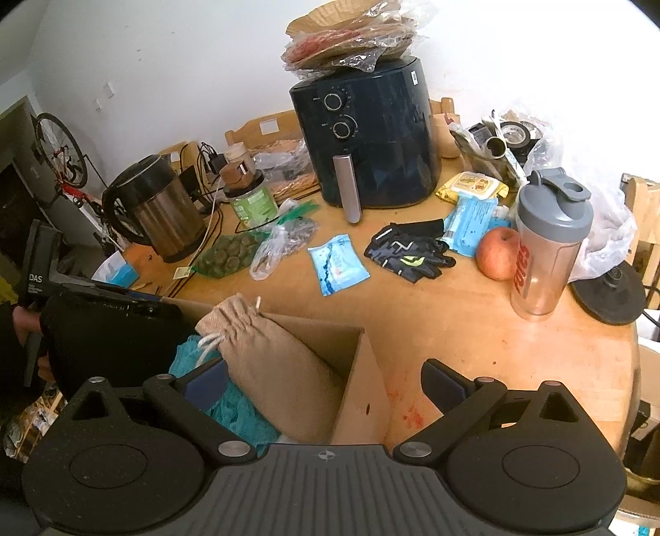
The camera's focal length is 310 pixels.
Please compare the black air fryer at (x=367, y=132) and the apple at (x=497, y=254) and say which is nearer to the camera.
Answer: The apple.
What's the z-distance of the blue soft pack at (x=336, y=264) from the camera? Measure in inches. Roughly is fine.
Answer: 20 in.
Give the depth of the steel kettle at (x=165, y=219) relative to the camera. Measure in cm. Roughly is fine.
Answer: 64 cm.
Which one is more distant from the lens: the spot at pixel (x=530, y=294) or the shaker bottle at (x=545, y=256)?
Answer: The spot at pixel (x=530, y=294).
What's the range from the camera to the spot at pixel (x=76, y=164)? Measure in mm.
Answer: 1420 mm.
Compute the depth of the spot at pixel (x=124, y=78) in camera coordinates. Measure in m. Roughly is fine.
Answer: 0.96 m.
